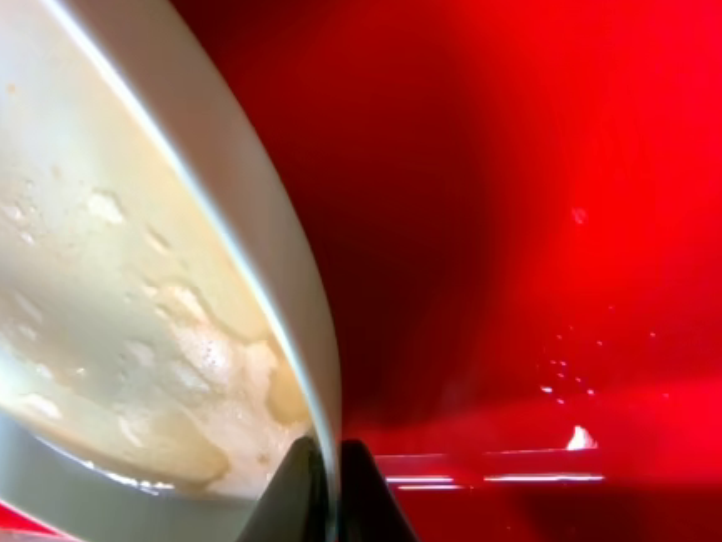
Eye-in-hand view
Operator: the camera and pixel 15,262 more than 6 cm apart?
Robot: yes
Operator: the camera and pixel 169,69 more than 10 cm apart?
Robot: no
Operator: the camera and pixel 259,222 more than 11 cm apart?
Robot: no
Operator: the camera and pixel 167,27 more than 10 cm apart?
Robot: no
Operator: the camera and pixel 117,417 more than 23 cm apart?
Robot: no
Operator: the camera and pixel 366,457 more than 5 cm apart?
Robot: yes
